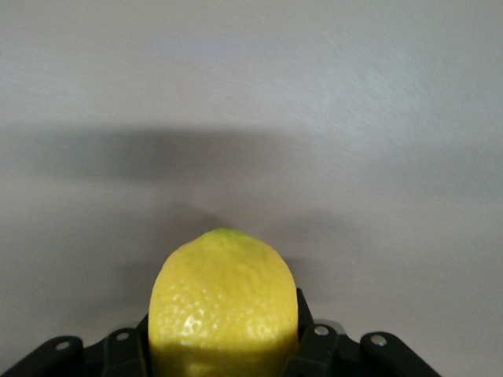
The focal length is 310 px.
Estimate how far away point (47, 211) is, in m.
0.186
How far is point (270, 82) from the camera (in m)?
0.169
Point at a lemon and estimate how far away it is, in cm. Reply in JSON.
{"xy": [222, 310], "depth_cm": 10.1}
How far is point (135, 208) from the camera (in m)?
0.185
